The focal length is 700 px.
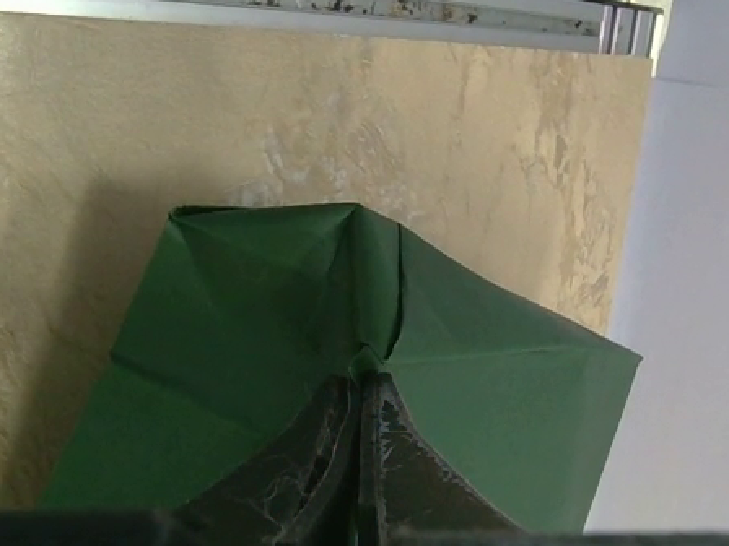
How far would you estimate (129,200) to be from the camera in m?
0.207

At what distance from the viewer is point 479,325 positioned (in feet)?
0.602

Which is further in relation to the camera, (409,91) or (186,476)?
(409,91)

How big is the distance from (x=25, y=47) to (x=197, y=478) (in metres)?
0.115

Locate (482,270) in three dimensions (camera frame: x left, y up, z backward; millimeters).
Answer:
(-60, 1, -356)

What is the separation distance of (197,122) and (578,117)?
9.64 inches

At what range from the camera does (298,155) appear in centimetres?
24.9

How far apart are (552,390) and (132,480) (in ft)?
0.381

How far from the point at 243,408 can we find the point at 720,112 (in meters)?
0.403

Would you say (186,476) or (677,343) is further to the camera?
(677,343)

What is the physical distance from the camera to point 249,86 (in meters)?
0.227

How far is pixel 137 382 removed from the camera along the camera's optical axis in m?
0.186

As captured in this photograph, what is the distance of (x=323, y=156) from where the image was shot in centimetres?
25.7

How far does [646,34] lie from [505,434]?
1.212 ft

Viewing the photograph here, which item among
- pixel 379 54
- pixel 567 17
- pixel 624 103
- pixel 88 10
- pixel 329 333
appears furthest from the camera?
pixel 624 103

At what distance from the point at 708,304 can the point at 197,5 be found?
15.44 inches

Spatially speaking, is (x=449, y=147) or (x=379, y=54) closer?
(x=379, y=54)

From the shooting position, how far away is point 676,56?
46.0cm

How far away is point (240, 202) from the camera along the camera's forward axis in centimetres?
23.6

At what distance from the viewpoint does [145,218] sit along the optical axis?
212 millimetres

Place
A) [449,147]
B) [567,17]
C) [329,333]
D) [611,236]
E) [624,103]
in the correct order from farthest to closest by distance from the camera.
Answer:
[611,236] > [624,103] > [567,17] > [449,147] > [329,333]

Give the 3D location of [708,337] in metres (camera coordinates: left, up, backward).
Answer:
(-0.238, -0.045, -0.473)

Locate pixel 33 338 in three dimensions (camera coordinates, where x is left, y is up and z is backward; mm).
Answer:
(91, -18, -198)
